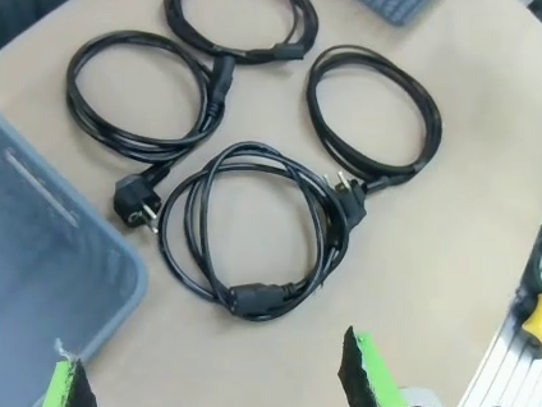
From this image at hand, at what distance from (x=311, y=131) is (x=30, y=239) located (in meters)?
0.29

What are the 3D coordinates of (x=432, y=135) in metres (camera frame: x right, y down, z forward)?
(0.187, -0.080, 0.512)

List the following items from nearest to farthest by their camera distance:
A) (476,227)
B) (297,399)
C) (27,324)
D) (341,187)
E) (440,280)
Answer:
(27,324) → (297,399) → (341,187) → (440,280) → (476,227)

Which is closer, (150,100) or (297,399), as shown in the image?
(297,399)

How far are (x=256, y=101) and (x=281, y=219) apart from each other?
128 mm

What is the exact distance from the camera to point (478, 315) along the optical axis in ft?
1.53

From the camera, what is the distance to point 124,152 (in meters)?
0.40

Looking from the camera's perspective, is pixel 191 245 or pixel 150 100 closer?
pixel 191 245

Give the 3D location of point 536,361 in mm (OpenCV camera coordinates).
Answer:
(441, 245, 643)

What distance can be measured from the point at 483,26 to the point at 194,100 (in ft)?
1.62

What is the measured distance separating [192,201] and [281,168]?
9.8 centimetres

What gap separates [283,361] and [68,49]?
1.230 feet

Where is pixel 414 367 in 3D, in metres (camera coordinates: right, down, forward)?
(0.144, 0.158, 0.423)

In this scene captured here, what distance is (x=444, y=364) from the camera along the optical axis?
1.423 ft

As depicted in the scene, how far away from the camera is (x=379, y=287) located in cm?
44.0

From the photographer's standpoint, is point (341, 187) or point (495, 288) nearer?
point (341, 187)

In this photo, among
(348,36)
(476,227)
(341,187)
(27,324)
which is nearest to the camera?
(27,324)

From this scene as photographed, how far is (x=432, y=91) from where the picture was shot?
555 millimetres

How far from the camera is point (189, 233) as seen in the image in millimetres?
397

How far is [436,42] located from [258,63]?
0.906 ft

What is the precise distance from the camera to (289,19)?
20.77 inches

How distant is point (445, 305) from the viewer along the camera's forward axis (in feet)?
1.50

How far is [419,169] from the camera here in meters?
0.49
